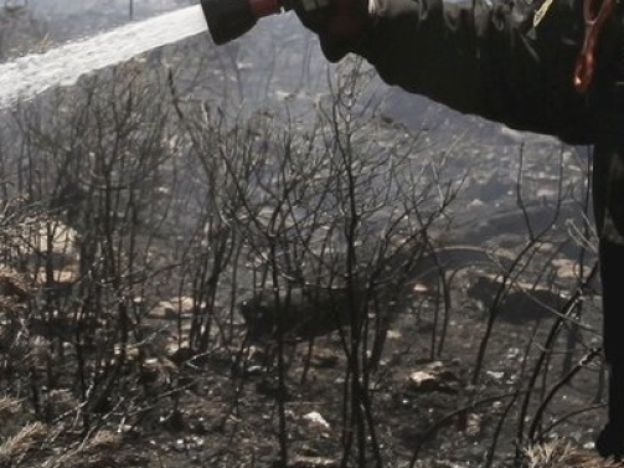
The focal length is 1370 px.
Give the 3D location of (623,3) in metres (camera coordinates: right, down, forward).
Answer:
(0.51, -0.38, 2.23)

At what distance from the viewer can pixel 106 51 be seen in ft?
11.4

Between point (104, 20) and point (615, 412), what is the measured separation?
49.2 m

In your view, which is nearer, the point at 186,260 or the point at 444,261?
the point at 186,260

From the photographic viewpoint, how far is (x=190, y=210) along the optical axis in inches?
571

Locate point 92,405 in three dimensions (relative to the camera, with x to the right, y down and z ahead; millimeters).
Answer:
(-634, 499, 4065)

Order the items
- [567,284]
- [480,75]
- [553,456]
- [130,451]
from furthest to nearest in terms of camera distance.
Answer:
[567,284] > [130,451] > [480,75] > [553,456]

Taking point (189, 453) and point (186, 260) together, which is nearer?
point (189, 453)

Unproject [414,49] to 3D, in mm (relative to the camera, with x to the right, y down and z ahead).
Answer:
(184, -330, 2458)

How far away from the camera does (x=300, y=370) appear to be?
6.74 metres

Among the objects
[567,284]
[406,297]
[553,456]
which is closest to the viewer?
[553,456]

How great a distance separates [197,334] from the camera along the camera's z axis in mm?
6920

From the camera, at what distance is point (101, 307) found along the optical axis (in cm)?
616

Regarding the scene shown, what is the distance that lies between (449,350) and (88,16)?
43.7m

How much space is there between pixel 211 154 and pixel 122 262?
1261 mm

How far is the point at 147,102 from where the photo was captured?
804 cm

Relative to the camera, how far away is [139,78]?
8174 mm

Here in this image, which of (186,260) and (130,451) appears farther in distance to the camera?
(186,260)

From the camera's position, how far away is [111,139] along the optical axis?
882cm

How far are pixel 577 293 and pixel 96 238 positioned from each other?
2.72m

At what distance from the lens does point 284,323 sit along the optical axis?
267 inches

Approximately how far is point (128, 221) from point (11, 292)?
15.2 feet

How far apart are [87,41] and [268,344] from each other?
279cm
